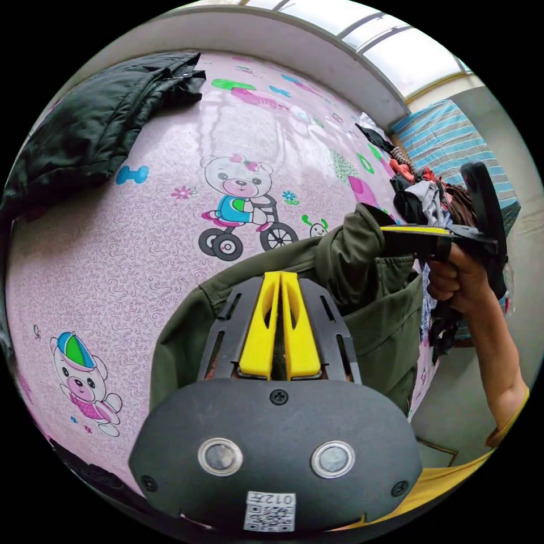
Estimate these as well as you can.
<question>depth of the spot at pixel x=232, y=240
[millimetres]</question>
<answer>176 millimetres</answer>
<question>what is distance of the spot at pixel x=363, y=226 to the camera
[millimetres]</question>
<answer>163 millimetres</answer>
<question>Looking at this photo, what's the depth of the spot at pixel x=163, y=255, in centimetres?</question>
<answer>14.1 centimetres</answer>
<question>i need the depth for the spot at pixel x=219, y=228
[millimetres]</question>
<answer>171 millimetres</answer>
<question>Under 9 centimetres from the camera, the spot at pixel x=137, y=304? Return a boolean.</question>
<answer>false</answer>
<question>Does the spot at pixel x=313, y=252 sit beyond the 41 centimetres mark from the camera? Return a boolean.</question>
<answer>false</answer>
